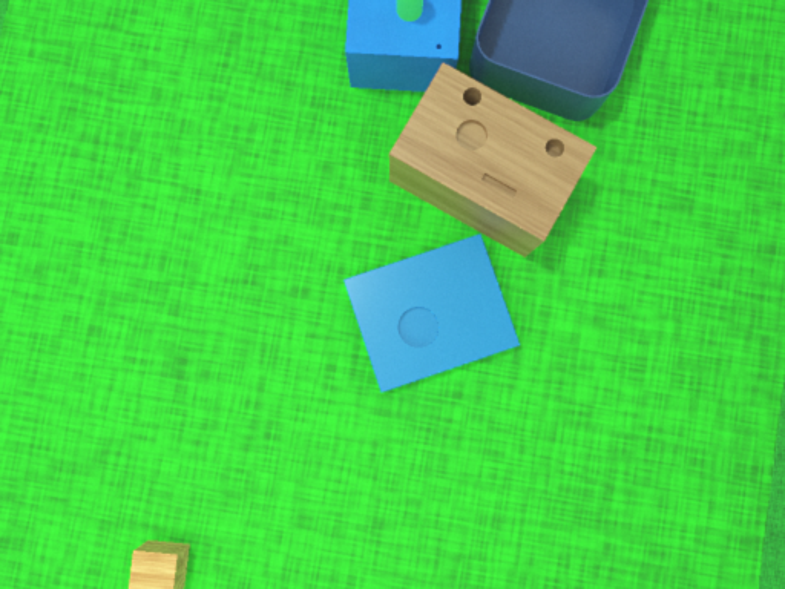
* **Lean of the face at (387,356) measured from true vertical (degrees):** 90
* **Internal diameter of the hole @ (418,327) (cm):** 3.3
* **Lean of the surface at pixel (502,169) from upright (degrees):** 89
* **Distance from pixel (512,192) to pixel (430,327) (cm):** 13.0
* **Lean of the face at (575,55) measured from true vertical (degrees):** 90
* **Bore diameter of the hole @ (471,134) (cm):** 2.3
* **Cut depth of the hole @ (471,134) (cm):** 0.7
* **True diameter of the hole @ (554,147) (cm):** 1.4
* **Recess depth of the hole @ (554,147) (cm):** 1.4
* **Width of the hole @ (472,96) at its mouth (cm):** 1.4
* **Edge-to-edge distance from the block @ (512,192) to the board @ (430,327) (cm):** 0.4
